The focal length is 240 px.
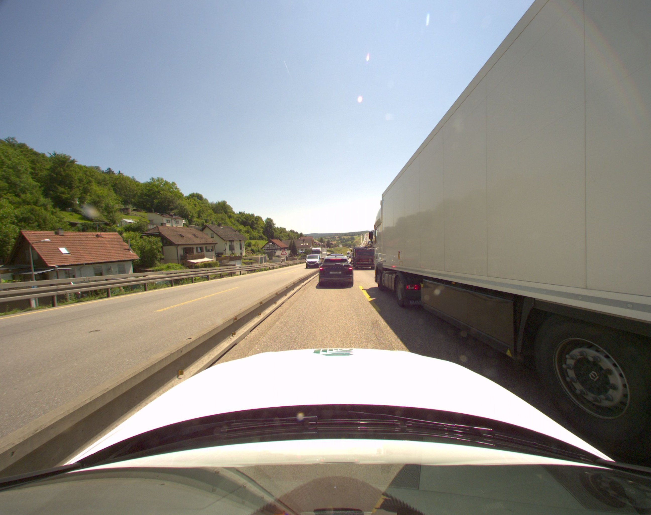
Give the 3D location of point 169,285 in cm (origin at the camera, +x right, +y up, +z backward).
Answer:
(-1024, -185, -1555)

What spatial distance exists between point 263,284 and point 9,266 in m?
40.4

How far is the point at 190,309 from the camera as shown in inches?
291

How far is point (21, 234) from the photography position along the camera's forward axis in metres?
30.5

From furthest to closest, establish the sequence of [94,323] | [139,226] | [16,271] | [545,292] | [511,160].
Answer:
[139,226] > [16,271] > [94,323] > [511,160] > [545,292]

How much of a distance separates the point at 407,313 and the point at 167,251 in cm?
5235

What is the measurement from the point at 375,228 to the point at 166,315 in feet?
29.4

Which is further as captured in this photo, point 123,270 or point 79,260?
point 123,270

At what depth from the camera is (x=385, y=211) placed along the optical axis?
904cm

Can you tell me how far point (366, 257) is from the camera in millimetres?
28025

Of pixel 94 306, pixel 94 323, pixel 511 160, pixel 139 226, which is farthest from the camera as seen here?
pixel 139 226

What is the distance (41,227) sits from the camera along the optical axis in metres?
36.6

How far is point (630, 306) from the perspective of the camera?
5.29 feet

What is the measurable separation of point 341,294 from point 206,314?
499 centimetres

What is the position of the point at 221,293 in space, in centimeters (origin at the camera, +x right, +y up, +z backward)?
(-485, -163, -1090)

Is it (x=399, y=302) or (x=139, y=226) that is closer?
(x=399, y=302)

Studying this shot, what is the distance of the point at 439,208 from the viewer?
14.6ft

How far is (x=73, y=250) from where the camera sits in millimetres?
33084

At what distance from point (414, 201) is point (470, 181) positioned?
2386mm

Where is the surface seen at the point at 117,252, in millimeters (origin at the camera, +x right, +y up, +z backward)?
(-32941, 600, -37770)

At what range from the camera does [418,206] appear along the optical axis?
5.50 m

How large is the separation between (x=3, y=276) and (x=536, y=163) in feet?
159

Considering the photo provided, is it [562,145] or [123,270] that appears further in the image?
[123,270]
